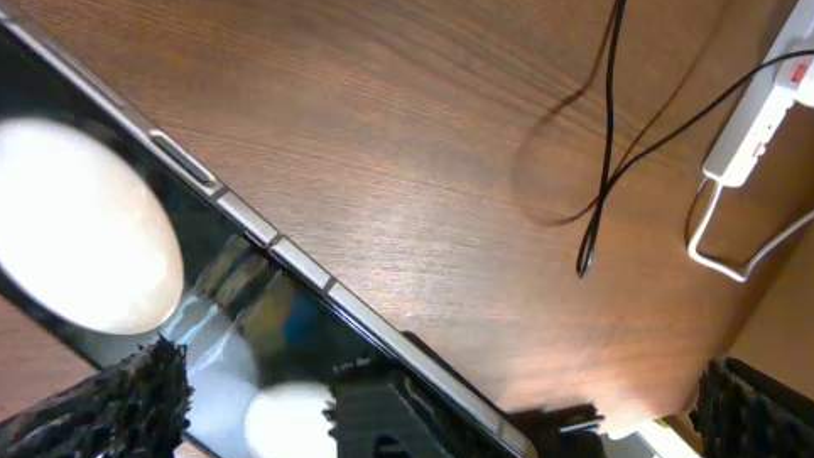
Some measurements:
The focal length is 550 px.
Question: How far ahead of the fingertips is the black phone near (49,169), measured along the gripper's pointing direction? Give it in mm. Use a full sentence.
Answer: For the fingertips to be even with the black phone near (49,169), the arm must advance 35 millimeters.

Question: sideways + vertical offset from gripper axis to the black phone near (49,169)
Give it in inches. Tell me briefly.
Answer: You'd move 3.4 inches to the left and 1.0 inches up.

